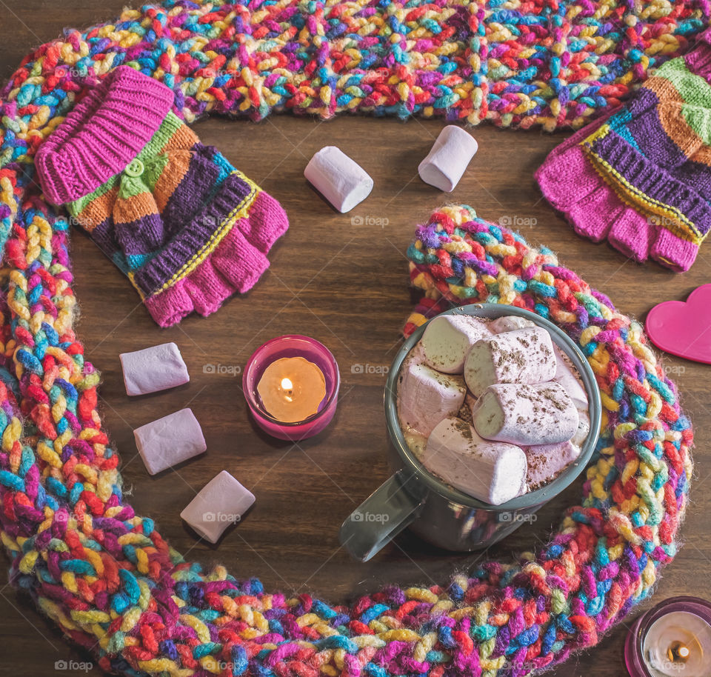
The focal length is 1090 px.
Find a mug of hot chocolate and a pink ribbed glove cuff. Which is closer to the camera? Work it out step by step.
Mug of hot chocolate: at (479, 428), depth ≈ 43.6 cm
Pink ribbed glove cuff: at (101, 134), depth ≈ 56.5 cm
Comparison: 43.6 < 56.5
Answer: mug of hot chocolate
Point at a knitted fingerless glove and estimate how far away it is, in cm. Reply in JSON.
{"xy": [159, 197], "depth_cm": 57.7}
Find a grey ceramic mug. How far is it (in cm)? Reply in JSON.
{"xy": [441, 498], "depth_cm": 45.5}
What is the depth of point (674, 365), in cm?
55.8
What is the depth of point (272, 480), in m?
0.541
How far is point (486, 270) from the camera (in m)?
0.540
